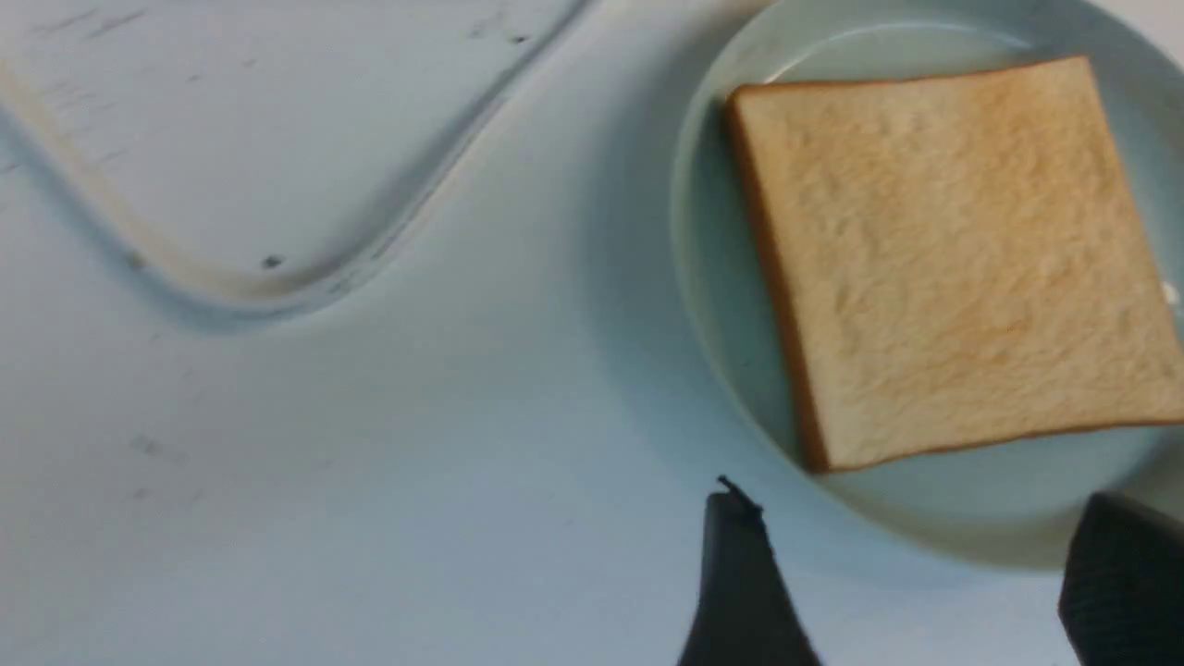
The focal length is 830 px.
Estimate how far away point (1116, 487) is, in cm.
24.0
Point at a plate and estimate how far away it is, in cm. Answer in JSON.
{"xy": [984, 502], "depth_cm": 23.5}
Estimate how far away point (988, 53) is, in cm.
26.8
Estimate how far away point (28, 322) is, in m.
0.223
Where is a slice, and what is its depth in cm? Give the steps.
Location: (976, 322)
Edges: (767, 282), (1141, 228)
Apparent size = √((1141 − 767)² + (282 − 228)²) = 378 px
Real size ≈ 11.3 cm
Distance from the camera = focal length × real size ÷ apparent size = 830 × 11.3 ÷ 378 = 24.8 cm
